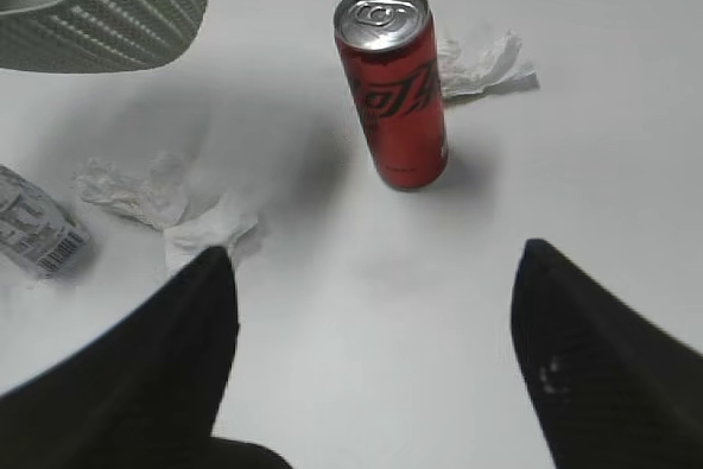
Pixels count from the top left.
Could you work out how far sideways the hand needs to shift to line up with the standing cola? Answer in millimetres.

13 mm right.

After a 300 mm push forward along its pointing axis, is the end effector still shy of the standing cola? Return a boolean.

False

